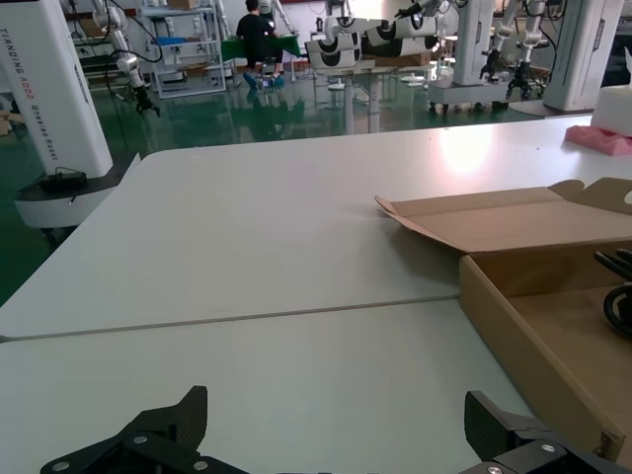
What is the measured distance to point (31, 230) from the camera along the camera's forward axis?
7.336ft

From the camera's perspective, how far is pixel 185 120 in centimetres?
400.8

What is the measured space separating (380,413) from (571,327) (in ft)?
0.588

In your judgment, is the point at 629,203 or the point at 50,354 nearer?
the point at 50,354

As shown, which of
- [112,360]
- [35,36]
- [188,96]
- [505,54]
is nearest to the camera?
[112,360]

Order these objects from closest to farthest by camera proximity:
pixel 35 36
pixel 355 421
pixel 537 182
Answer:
1. pixel 355 421
2. pixel 537 182
3. pixel 35 36

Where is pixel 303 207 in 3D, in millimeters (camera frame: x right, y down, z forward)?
(-14, -39, 563)

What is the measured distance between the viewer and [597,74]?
9.618ft

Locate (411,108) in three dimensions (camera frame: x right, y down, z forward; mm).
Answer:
(1013, -1313, 3998)

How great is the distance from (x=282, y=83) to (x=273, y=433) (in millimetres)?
5279

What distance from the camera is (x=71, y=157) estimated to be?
1858 mm

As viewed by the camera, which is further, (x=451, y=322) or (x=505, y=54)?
(x=505, y=54)

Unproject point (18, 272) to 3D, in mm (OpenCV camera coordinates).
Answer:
(-1422, 178, 1847)

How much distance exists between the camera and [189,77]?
5.071m

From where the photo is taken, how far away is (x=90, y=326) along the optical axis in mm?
366

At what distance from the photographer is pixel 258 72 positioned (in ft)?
15.595

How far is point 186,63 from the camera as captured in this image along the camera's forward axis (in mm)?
4881

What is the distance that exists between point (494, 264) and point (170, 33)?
536.3 cm

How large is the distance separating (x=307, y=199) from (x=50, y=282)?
34.3 centimetres

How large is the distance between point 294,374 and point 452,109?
4033 millimetres

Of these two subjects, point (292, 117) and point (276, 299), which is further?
point (292, 117)

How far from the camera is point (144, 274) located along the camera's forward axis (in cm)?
44.0

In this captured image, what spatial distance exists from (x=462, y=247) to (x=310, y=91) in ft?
15.995
